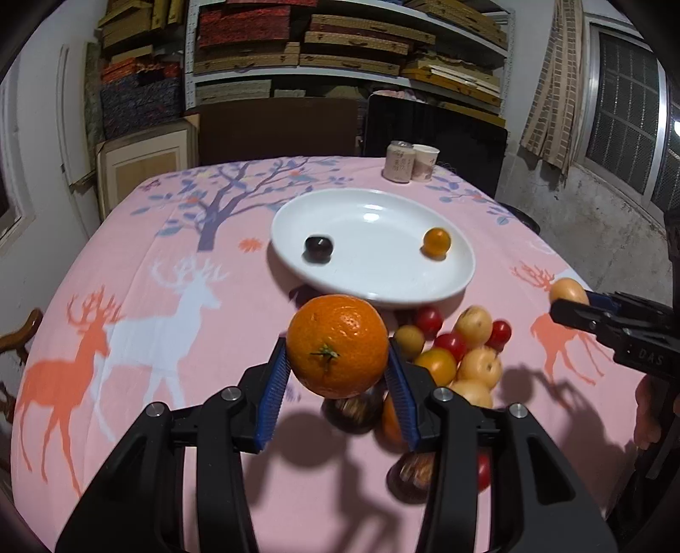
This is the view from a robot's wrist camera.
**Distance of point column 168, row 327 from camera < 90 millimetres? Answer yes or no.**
no

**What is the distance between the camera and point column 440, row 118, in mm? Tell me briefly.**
The range from the camera to point column 440, row 118 is 1161 millimetres.

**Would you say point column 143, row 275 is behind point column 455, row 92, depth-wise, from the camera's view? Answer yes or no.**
no

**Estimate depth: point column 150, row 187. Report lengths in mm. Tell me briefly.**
Point column 150, row 187 lies at roughly 465 millimetres from the camera.

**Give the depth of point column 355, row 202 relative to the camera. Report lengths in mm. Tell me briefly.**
Looking through the camera, point column 355, row 202 is about 404 millimetres away.

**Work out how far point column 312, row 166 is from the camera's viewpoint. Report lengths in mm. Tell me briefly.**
Along the camera's viewing axis, point column 312, row 166 is 575 millimetres out.

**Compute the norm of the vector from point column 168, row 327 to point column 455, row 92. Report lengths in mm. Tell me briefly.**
distance from point column 168, row 327 to point column 455, row 92 is roughly 1735 millimetres

